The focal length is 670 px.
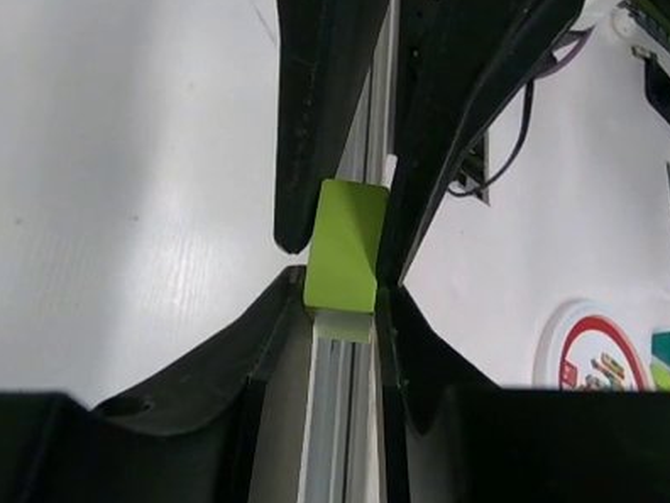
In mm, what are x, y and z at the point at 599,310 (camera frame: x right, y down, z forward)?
(270, 60, 667)

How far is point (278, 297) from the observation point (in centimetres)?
12.7

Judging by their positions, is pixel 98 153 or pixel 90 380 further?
pixel 98 153

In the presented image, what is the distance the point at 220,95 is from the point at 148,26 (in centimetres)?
6.2

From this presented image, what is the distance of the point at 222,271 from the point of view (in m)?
0.417

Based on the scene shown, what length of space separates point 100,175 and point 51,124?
3.7 centimetres

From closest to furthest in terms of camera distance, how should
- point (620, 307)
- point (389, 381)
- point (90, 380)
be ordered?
point (389, 381)
point (90, 380)
point (620, 307)

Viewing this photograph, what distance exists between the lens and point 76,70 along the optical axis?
1.265ft

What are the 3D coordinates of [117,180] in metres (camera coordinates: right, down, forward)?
(-0.125, -0.041, 0.387)

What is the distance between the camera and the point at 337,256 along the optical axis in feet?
0.413

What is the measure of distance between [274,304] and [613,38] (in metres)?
0.874

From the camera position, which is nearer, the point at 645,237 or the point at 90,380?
the point at 90,380

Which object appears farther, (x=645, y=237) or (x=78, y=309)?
(x=645, y=237)

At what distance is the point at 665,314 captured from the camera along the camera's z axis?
30.17 inches

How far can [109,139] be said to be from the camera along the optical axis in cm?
38.9

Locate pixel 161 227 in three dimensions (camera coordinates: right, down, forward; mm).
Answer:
(-102, -14, 397)

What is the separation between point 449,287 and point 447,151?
1.428 feet

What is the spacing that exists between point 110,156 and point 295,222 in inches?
11.56

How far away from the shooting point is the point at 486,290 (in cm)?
56.7

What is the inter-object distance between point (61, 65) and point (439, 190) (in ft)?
1.079

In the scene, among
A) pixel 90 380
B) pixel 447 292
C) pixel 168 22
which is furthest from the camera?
pixel 447 292

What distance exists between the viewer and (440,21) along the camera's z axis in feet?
0.328

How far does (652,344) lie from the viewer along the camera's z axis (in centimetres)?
72.8
